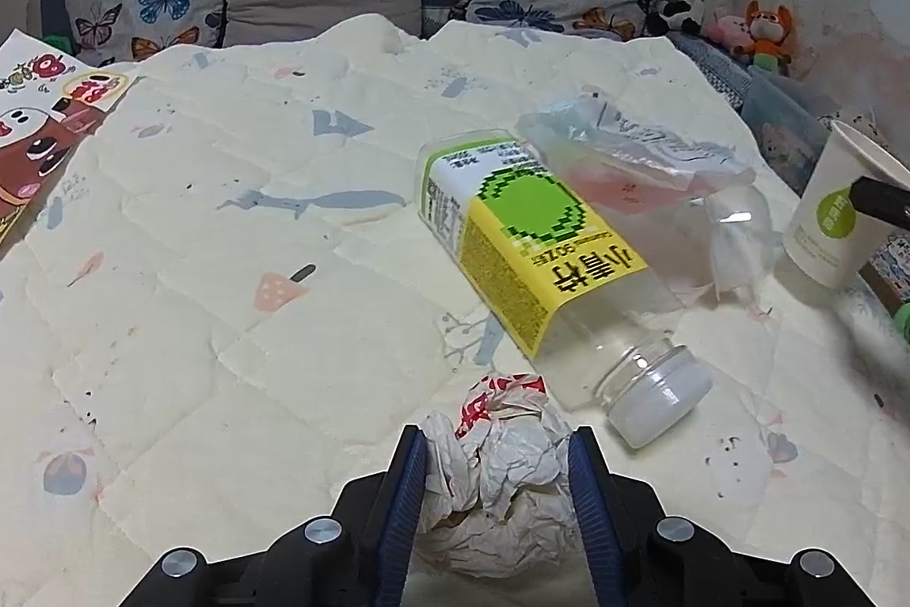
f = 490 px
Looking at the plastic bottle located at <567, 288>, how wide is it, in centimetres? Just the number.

6.0

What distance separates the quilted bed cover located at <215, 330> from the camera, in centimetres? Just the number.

18.6

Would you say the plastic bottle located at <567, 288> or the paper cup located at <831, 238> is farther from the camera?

paper cup

